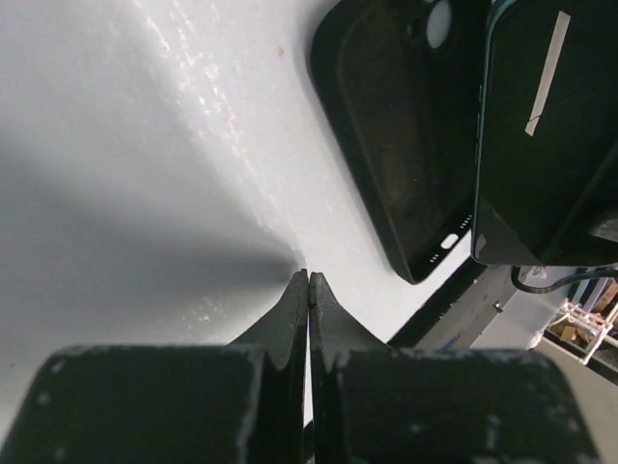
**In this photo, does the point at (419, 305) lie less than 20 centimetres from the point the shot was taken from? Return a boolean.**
false

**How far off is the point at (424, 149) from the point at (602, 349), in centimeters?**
The distance is about 446.8 centimetres.

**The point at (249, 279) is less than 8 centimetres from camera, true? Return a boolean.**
false

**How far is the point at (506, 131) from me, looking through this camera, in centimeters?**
It's 13.5 centimetres away.

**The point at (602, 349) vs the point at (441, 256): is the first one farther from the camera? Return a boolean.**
true

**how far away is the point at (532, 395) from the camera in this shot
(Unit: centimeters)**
The point at (532, 395) sits about 3.1 centimetres away.

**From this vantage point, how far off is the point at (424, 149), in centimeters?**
Its depth is about 16.5 centimetres.

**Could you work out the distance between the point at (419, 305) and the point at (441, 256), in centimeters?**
Roughly 5.5 centimetres.

